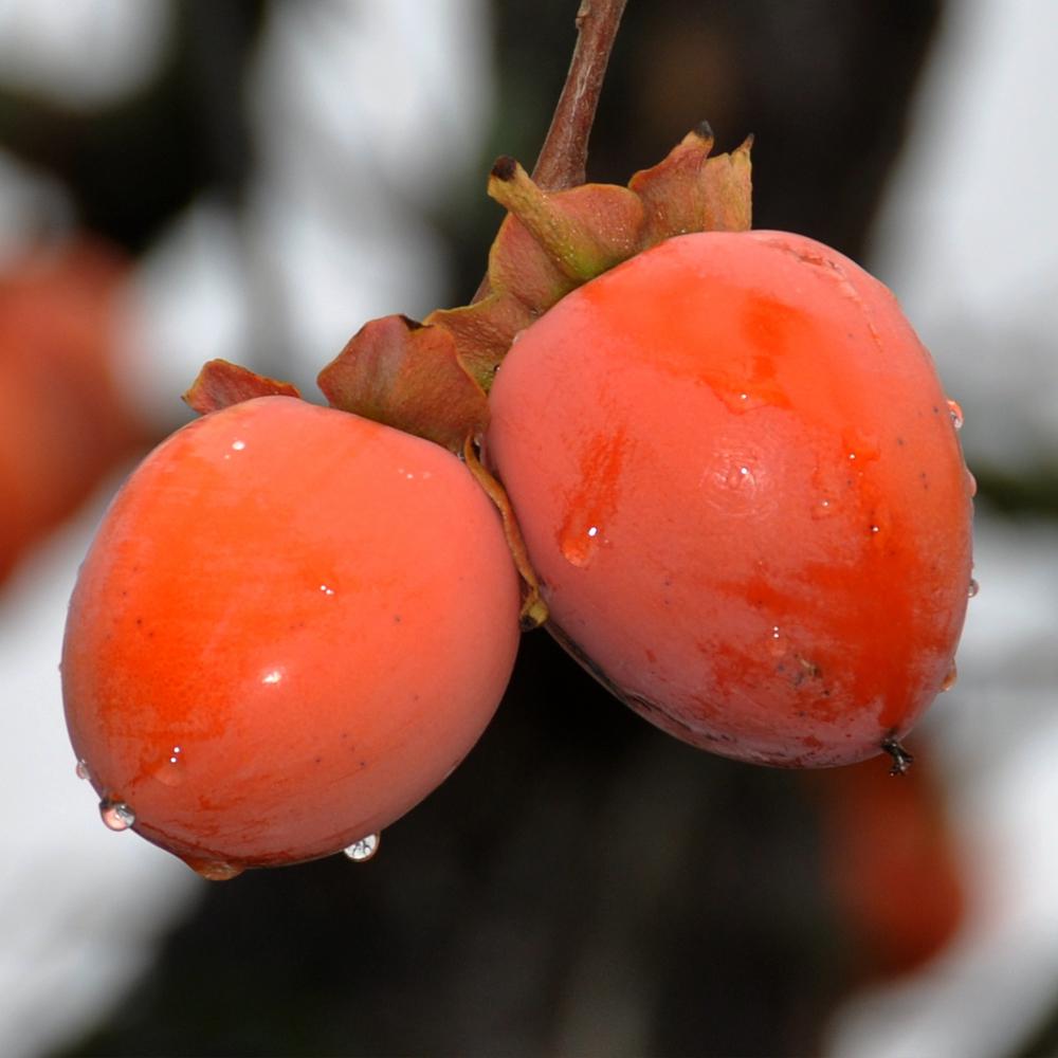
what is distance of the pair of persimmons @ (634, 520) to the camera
29.0 cm.

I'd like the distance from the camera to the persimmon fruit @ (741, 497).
28.5 cm.

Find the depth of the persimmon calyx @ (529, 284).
32.2 cm.

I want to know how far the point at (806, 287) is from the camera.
30.1 cm.

